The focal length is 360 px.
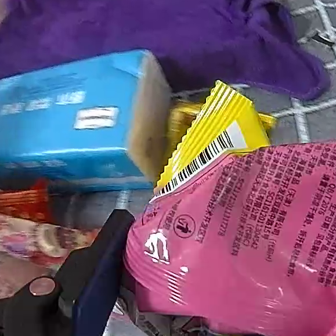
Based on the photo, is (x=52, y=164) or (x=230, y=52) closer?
(x=52, y=164)

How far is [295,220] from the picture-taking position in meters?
0.08

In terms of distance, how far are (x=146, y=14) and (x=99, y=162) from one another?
0.22 metres

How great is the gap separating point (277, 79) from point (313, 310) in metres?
0.20

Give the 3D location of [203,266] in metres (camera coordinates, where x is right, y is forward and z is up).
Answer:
(0.008, 0.087, -0.025)

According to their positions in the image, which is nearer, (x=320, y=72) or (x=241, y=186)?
(x=241, y=186)

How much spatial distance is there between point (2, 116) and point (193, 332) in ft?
0.73

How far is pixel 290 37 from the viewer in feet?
0.85

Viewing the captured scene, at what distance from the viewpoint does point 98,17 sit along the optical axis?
393 millimetres

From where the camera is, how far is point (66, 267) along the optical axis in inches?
3.59

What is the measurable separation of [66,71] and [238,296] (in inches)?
8.59

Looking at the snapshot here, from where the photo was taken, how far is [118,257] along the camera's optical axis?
10.1cm

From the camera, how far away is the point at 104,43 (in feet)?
1.17

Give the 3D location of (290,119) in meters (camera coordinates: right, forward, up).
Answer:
(0.085, 0.236, 0.033)

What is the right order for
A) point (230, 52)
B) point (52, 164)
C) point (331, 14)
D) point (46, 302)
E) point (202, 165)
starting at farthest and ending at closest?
point (331, 14) > point (230, 52) > point (52, 164) > point (202, 165) > point (46, 302)

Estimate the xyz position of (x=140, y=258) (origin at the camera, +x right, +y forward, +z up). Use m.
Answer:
(-0.008, 0.097, -0.025)

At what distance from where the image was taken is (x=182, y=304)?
0.09 metres

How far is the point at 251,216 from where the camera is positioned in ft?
0.29

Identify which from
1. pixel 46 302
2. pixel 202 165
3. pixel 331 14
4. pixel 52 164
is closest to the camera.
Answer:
pixel 46 302

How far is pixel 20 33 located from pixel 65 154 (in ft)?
0.95

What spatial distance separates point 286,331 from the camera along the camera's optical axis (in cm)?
7.8

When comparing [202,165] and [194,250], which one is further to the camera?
[202,165]
